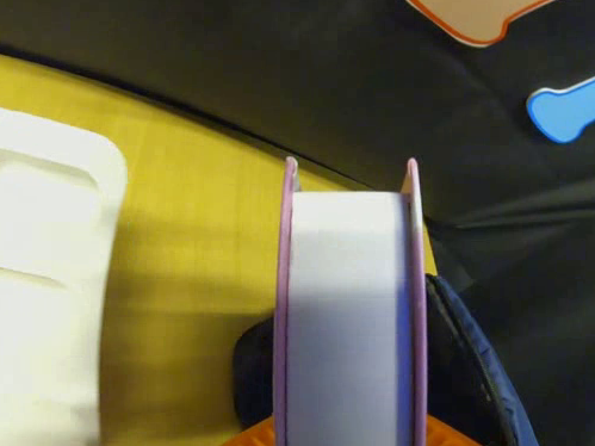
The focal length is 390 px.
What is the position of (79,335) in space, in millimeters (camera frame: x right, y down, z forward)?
(-116, 62, 168)

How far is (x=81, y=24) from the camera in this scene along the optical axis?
282mm

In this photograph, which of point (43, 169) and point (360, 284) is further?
point (43, 169)

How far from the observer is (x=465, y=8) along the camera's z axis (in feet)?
0.860

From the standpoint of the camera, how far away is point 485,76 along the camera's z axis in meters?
0.348

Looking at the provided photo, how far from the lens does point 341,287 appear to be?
0.085 meters

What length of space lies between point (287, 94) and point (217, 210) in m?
0.180

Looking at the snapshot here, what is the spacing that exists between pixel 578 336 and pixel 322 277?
87.8cm

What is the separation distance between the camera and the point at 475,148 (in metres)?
0.478

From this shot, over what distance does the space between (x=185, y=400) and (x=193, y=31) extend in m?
0.409

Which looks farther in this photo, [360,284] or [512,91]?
[512,91]

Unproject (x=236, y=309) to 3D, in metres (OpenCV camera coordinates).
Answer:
(-0.073, 0.112, 0.430)

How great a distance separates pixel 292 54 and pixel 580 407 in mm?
1104

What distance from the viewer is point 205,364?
1.242 ft

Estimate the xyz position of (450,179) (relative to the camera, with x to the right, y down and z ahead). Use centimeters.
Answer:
(23.9, -8.3, 56.8)

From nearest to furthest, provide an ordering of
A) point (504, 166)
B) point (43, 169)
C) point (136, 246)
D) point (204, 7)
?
point (43, 169) → point (204, 7) → point (136, 246) → point (504, 166)

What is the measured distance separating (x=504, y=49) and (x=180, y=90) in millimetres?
348

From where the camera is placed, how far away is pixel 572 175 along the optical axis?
0.522 metres

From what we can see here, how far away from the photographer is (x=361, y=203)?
92 mm

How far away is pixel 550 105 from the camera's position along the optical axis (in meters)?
0.375

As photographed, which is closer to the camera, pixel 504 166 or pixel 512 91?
pixel 512 91

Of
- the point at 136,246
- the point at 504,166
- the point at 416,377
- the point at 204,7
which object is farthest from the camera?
the point at 504,166

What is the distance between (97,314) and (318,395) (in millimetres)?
153
